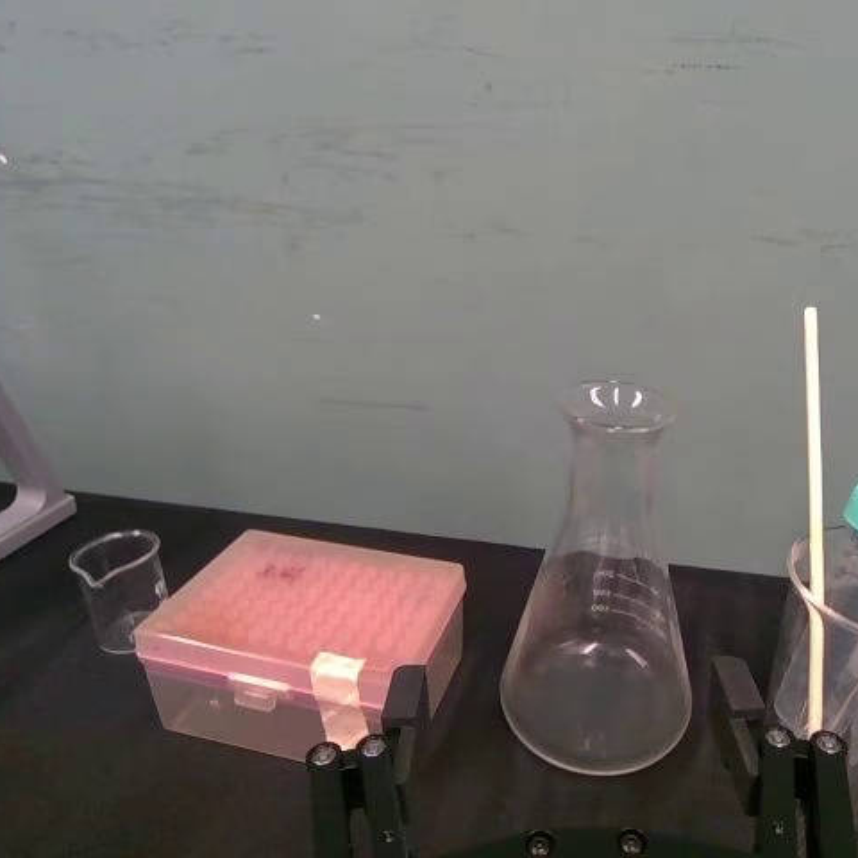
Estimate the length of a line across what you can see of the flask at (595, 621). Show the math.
Actual span ≈ 15.5 cm
Opposite edges: (595, 381), (595, 774)
Span in the image = 774 - 381 = 393 px
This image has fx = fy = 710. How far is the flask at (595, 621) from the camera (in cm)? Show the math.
Distance from the camera = focal length · actual span / span in the image = 710 · 15.5 / 393 = 28.0 cm
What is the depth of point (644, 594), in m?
0.27
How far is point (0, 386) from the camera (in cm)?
39.6
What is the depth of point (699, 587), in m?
0.39
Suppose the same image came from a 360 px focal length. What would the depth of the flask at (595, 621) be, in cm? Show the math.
Distance from the camera = focal length · actual span / span in the image = 360 · 15.5 / 393 = 14.2 cm
